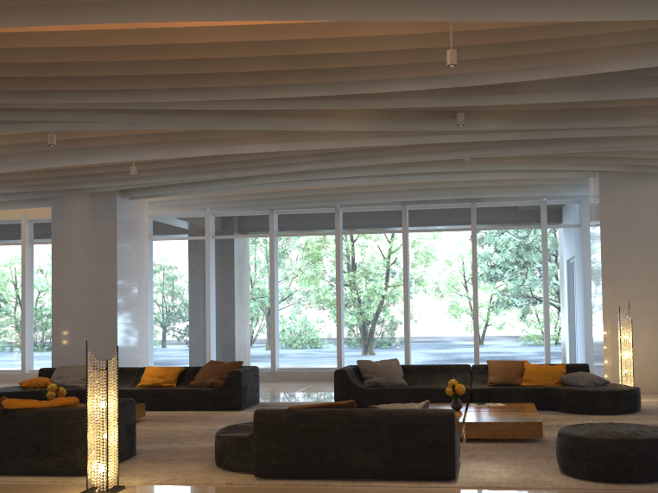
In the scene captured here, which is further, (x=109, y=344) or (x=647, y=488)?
(x=109, y=344)

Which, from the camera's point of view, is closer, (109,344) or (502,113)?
(502,113)

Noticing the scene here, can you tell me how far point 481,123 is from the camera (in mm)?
8898

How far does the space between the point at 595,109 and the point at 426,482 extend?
4969mm

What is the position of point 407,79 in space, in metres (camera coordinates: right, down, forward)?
(0.76, -1.60, 7.41)

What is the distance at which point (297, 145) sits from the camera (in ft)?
33.1

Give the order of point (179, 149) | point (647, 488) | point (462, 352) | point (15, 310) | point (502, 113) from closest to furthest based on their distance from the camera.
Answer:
point (647, 488) → point (502, 113) → point (179, 149) → point (462, 352) → point (15, 310)

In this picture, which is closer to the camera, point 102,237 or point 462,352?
point 102,237

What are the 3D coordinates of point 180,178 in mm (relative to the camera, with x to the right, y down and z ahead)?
(-2327, -1064, 12299)

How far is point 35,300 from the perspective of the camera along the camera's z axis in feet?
56.2

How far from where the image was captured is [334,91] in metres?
7.56

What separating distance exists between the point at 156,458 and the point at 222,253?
9115mm

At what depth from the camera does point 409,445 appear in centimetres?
603

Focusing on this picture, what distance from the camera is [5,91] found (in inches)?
310

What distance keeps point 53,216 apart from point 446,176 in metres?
7.11

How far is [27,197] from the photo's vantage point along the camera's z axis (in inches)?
558

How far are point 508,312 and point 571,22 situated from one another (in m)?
9.09

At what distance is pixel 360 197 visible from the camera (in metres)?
14.8

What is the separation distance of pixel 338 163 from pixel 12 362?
991cm

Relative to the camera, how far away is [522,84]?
307 inches

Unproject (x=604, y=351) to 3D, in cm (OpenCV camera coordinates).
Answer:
(444, 170, 1203)

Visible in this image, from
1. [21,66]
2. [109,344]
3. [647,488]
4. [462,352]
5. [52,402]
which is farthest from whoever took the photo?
[462,352]

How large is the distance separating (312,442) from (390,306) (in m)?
9.40
